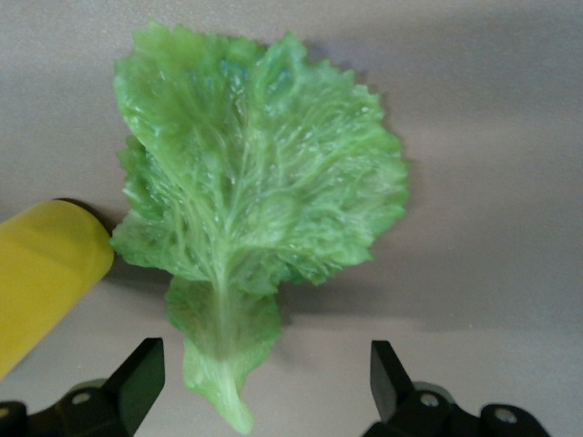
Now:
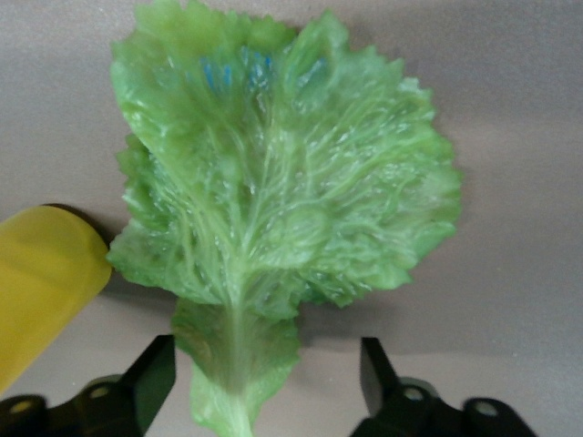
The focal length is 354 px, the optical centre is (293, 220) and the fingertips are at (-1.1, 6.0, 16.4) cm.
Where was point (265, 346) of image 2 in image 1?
[249, 320]
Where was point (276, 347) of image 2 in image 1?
[259, 321]
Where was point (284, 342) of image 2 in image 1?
[266, 318]
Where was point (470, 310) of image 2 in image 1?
[429, 286]
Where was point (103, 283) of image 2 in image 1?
[107, 267]
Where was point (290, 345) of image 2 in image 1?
[272, 320]
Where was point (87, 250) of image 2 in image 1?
[93, 238]
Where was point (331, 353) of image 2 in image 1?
[311, 330]
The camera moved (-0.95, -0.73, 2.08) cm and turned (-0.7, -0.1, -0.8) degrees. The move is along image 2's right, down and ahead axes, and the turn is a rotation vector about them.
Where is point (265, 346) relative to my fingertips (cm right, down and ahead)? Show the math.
Same point in image 1: (249, 320)
Lens distortion: small
Without the rotation = (249, 320) rotated by (0.7, 0.1, 0.8) degrees = (248, 315)
Shift in y = 315 - 346 = -31 px
Pixels from centre = 315 - 220 = 95 px
Depth = (focal length · move down - pixels from centre · move ahead) / shift = (354 · (-0.73) - 95 · 2.08) / (-31) = (-258.42 - 197.6) / (-31) = -456.02 / (-31) = 14.7 cm
Right of the camera = (x - centre x) · depth / focal length = (265 - 293) · 14.7 / 354 = -1.2 cm
Down from the camera = (y - centre y) · depth / focal length = (346 - 220) · 14.7 / 354 = 5.2 cm
Offset = (right, down, depth) - fingertips = (-1.2, 5.2, 14.7) - (-1.1, 6.0, 16.4) = (-0.1, -0.8, -1.7) cm
If I closed now, would that point be between the fingertips? yes
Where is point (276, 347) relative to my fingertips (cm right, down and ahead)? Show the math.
Same point in image 1: (259, 321)
Lens distortion: small
Without the rotation = (259, 321) rotated by (0.7, 0.1, 0.8) degrees = (258, 316)
Shift in y = 316 - 347 = -31 px
Pixels from centre = 316 - 220 = 96 px
Depth = (focal length · move down - pixels from centre · move ahead) / shift = (354 · (-0.73) - 96 · 2.08) / (-31) = (-258.42 - 199.68) / (-31) = -458.1 / (-31) = 14.8 cm
Right of the camera = (x - centre x) · depth / focal length = (276 - 293) · 14.8 / 354 = -0.7 cm
Down from the camera = (y - centre y) · depth / focal length = (347 - 220) · 14.8 / 354 = 5.3 cm
Offset = (right, down, depth) - fingertips = (-0.7, 5.3, 14.8) - (-1.1, 6.0, 16.4) = (0.4, -0.7, -1.6) cm
If I closed now, would that point be between the fingertips? yes
